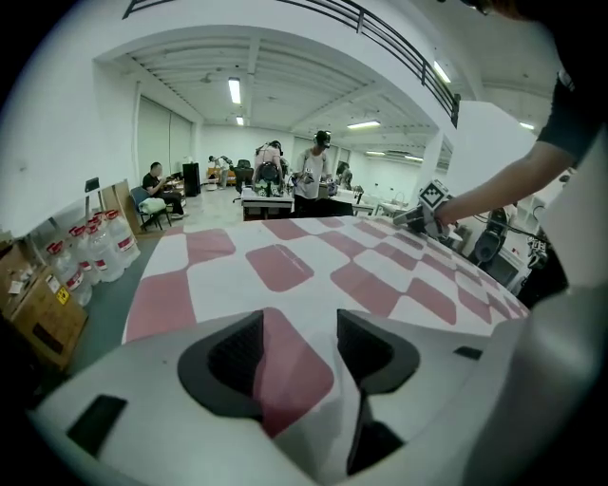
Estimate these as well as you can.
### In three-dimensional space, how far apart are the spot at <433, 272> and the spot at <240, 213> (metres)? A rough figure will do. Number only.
3.5

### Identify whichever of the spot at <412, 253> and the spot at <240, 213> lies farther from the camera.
spot at <240, 213>

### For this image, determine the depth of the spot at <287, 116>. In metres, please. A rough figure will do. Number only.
4.0

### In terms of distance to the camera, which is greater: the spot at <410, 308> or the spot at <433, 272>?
spot at <433, 272>

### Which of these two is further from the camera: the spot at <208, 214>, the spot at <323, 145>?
spot at <208, 214>

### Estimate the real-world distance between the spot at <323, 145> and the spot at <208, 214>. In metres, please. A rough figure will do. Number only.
2.9

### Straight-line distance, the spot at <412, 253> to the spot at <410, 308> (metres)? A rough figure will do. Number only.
0.2

